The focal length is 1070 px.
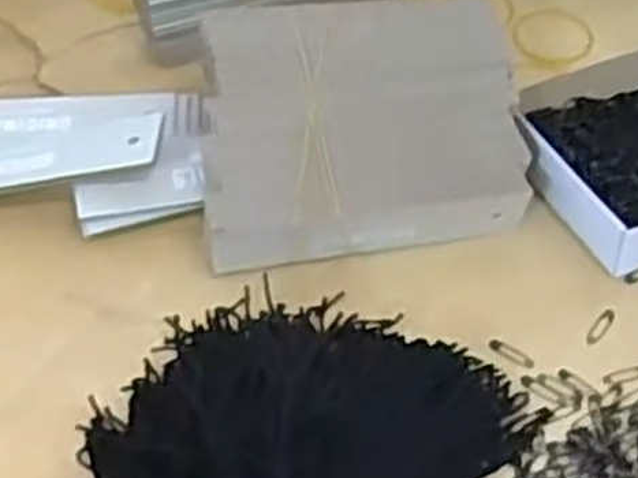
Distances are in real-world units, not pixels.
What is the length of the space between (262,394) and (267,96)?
0.449ft

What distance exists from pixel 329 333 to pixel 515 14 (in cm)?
25.9

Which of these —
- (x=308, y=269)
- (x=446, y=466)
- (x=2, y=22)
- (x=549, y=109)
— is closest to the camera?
(x=446, y=466)

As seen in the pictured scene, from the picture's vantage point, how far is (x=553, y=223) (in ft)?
1.511

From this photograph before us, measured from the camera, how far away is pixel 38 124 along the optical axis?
0.495 meters

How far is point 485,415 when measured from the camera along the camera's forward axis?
38.1 centimetres

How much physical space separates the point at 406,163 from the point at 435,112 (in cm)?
2.8

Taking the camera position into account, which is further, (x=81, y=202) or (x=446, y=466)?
(x=81, y=202)

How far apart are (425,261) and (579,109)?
118 millimetres

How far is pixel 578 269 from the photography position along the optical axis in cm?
44.2

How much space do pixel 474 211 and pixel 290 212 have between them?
0.259 ft

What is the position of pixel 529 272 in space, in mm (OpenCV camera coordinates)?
(88, 14, 441)

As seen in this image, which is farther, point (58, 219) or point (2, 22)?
point (2, 22)

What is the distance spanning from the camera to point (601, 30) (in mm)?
563

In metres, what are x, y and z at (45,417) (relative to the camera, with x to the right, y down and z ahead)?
(-0.094, 0.062, 0.397)

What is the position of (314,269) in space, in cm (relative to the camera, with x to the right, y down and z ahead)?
(-0.1, 1.2, 44.0)

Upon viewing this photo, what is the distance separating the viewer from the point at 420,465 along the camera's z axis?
359 millimetres

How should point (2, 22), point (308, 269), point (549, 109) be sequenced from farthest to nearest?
1. point (2, 22)
2. point (549, 109)
3. point (308, 269)

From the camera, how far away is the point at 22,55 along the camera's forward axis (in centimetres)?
54.9

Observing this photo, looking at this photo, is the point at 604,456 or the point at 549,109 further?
the point at 549,109

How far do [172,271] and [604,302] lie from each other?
0.174 m

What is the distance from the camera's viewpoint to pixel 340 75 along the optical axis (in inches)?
17.78

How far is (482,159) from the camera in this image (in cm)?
43.6
